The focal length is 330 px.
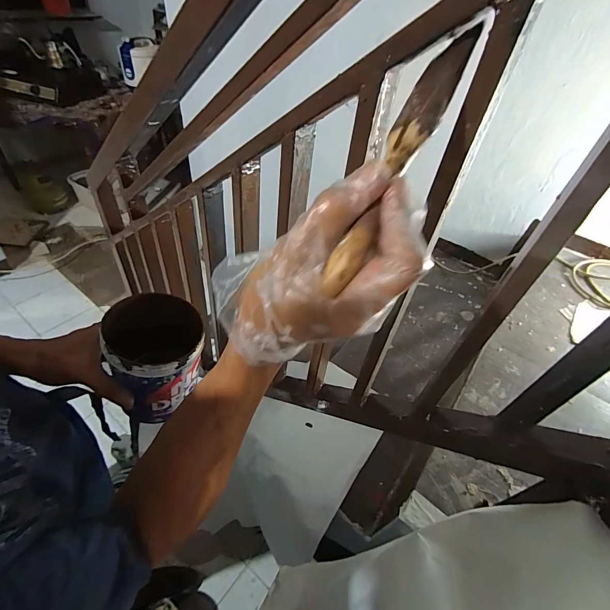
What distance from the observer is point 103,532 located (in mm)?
262

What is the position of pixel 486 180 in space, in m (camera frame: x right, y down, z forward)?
(0.543, -0.374, 1.003)

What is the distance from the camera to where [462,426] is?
0.378 meters

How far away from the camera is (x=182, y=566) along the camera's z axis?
115.4cm

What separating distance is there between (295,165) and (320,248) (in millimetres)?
173

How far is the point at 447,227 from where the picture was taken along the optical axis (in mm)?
1137

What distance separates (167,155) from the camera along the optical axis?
48.1 cm

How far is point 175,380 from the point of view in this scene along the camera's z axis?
386 mm

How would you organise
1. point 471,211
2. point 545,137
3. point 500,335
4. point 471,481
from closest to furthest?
point 471,481, point 500,335, point 545,137, point 471,211

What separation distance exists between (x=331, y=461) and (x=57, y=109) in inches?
93.73

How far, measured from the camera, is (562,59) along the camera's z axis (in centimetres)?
78.0

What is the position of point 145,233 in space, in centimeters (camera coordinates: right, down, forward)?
(-32.3, -14.4, 67.8)

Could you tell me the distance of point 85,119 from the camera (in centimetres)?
192.4

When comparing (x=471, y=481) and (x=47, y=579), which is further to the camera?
(x=471, y=481)

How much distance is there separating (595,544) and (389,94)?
0.390m

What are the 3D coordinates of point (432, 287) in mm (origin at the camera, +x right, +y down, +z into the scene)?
(402, -54, 1052)

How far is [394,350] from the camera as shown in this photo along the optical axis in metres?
0.867

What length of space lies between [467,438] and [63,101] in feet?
8.549

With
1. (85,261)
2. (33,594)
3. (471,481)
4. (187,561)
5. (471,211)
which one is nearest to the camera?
(33,594)

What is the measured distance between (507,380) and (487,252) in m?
0.628

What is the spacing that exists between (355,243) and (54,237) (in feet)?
9.294

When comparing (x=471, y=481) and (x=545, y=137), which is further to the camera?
(x=545, y=137)

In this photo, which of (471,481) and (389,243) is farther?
(471,481)
